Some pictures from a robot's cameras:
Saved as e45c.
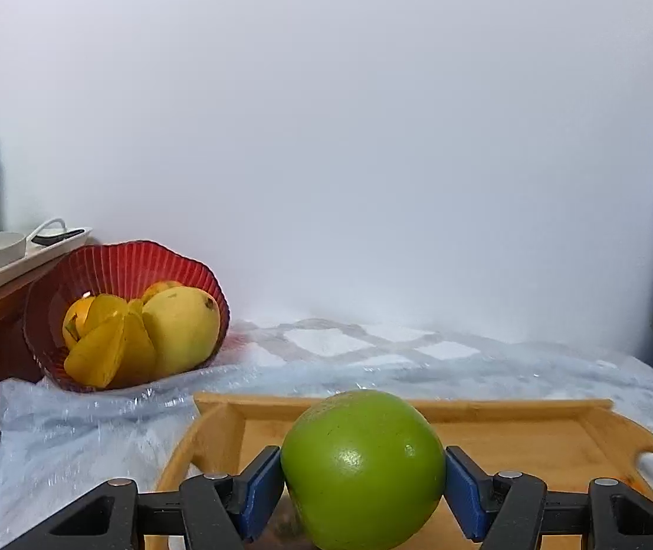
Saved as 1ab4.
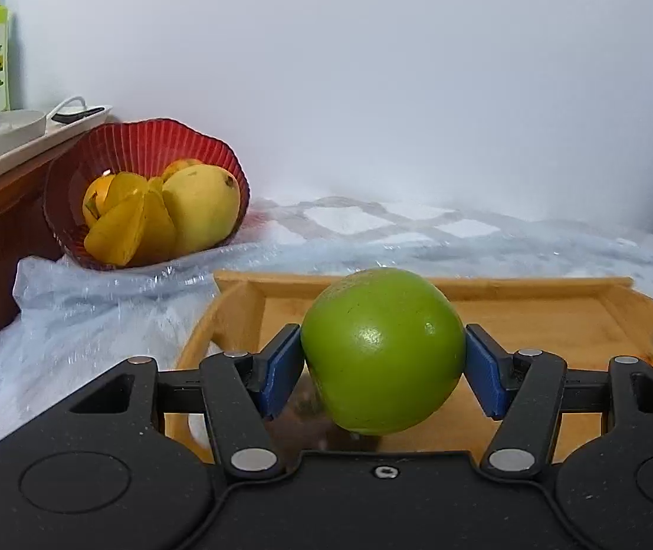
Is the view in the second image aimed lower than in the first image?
yes
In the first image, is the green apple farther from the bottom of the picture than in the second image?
no
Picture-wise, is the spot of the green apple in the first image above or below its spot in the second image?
below
